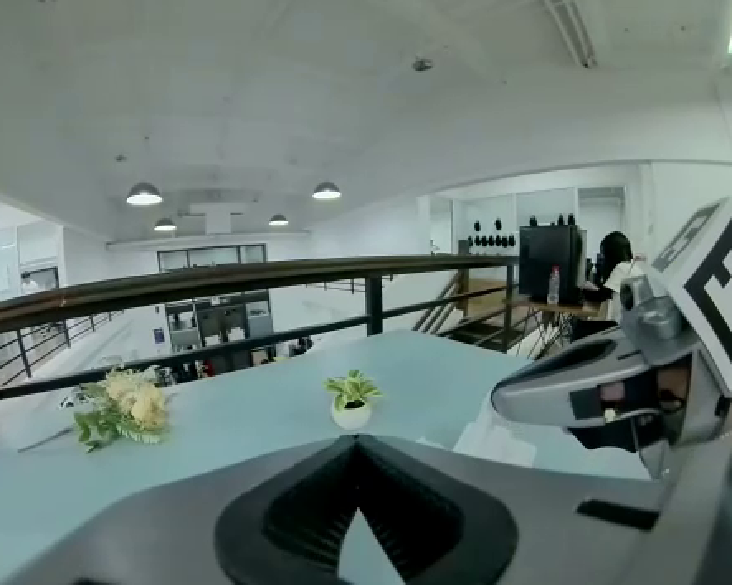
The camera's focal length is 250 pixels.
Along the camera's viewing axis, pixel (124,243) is 4.36 metres out.
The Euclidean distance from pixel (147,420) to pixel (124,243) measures 6.82 metres.
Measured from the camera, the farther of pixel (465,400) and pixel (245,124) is pixel (245,124).
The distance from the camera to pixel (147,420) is 0.28 metres.
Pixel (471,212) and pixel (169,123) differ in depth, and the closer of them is pixel (169,123).
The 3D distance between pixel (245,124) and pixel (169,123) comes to 1.20 metres.
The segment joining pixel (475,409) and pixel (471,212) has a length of 5.63 metres.
